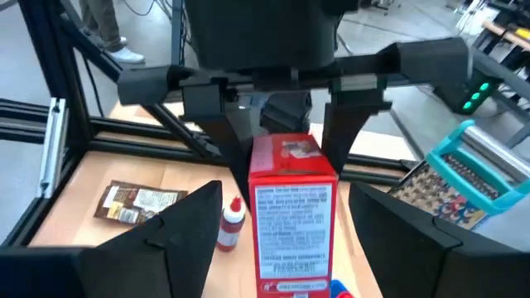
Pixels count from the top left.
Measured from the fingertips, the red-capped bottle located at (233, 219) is 26.3 cm away.
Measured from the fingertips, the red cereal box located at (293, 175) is 2.3 cm away.
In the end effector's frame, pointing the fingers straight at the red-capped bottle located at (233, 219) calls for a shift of 5.2 cm left and 15.8 cm down.
